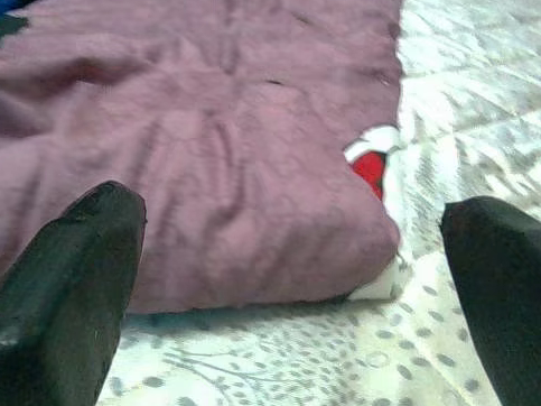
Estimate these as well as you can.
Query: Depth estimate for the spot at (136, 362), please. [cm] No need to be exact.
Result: The estimated depth of the spot at (136, 362) from the camera is 20 centimeters.
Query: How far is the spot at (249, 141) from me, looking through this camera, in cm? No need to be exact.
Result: The distance between the lens and the spot at (249, 141) is 23 centimeters.
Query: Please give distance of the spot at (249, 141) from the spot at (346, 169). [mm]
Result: The vector from the spot at (249, 141) to the spot at (346, 169) has a length of 53 millimeters.
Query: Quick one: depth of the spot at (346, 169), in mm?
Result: The z-distance from the camera to the spot at (346, 169) is 235 millimeters.
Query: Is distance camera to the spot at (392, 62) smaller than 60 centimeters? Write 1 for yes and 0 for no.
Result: 1
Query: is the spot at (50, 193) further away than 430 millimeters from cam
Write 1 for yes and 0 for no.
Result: 0
